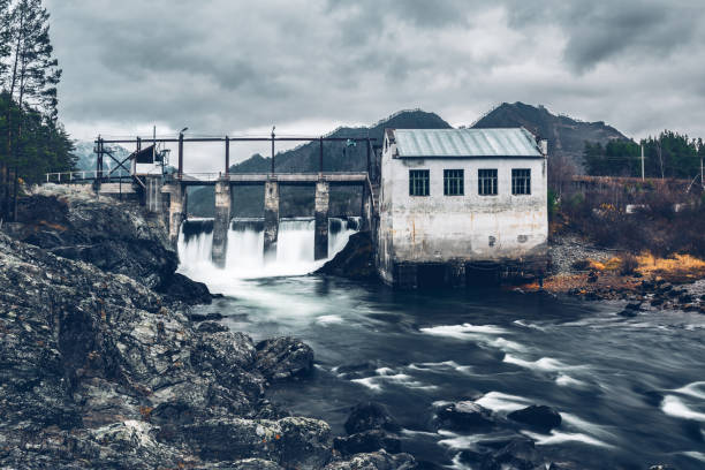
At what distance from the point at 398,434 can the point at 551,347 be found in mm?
11428

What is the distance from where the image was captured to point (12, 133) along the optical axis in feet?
121

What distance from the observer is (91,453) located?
772 centimetres

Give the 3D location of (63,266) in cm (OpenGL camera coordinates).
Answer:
(-820, -90, -1374)

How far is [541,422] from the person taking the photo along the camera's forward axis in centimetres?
1274

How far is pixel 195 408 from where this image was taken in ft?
35.2

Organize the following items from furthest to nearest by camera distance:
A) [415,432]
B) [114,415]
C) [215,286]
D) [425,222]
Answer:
[215,286] > [425,222] > [415,432] > [114,415]

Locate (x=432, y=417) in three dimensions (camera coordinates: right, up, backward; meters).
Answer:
(2.21, -5.04, -13.34)

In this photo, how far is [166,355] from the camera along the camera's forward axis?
12.6 metres

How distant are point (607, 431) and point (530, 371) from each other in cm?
494

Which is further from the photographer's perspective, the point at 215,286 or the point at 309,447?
the point at 215,286

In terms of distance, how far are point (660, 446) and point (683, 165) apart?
246ft

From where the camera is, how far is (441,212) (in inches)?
1421

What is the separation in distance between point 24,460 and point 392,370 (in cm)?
1252

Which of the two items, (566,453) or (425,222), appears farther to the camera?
(425,222)

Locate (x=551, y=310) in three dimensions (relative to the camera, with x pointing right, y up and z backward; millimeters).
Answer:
(11661, -4428, -28375)

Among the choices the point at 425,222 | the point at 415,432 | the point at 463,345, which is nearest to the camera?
the point at 415,432

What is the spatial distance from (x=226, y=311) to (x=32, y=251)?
649 inches

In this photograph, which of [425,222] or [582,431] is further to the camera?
[425,222]

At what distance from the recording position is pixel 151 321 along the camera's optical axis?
1334 centimetres

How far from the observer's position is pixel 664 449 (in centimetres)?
1174

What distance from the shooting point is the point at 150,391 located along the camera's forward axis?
37.4 ft

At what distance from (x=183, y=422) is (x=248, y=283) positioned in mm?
34067
